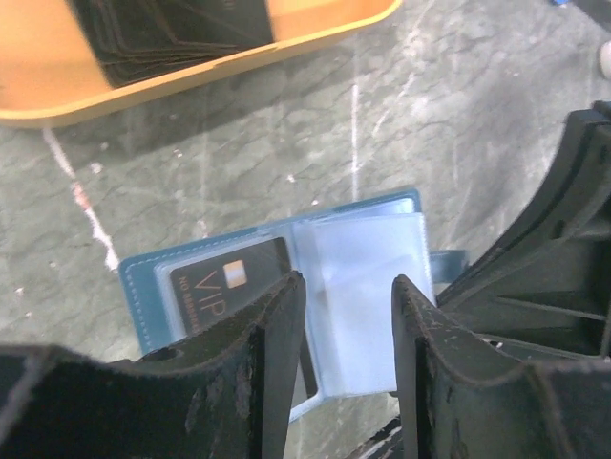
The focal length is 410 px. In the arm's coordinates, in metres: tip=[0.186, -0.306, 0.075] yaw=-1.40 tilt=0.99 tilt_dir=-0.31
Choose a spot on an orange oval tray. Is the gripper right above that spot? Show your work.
Orange oval tray: pixel (35, 85)
Going straight down, the gripper lands at: (280, 261)
Offset right in the image ≈ -0.092 m
Offset up in the image ≈ 0.069 m
Image right, in the arm's axes = (cos(yaw), sin(yaw)) = (cos(-1.40), sin(-1.40)) = (0.170, -0.985)
Image up, in the arm's axes = (-sin(yaw), cos(yaw)) = (0.985, 0.170)
Move = offset right * image right + offset up * image up = -0.092 * (0.170, -0.985) + 0.069 * (0.985, 0.170) = (0.052, 0.102) m
New position = tip + move = (0.186, -0.306) + (0.052, 0.102) = (0.238, -0.204) m
Distance to move = sqrt(0.052^2 + 0.102^2) = 0.114 m
Lined up (within 0.02 m)? 0.114 >= 0.02, so no
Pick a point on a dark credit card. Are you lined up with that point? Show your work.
Dark credit card: pixel (221, 282)
Going straight down, the gripper lands at: (280, 261)
Offset right in the image ≈ -0.027 m
Offset up in the image ≈ -0.008 m
Image right, in the arm's axes = (cos(yaw), sin(yaw)) = (cos(-1.40), sin(-1.40)) = (0.170, -0.985)
Image up, in the arm's axes = (-sin(yaw), cos(yaw)) = (0.985, 0.170)
Move = offset right * image right + offset up * image up = -0.027 * (0.170, -0.985) + (-0.008) * (0.985, 0.170) = (-0.012, 0.025) m
New position = tip + move = (0.186, -0.306) + (-0.012, 0.025) = (0.174, -0.281) m
Distance to move = sqrt((-0.012)^2 + 0.025^2) = 0.028 m
Lined up (within 0.02 m)? 0.028 >= 0.02, so no
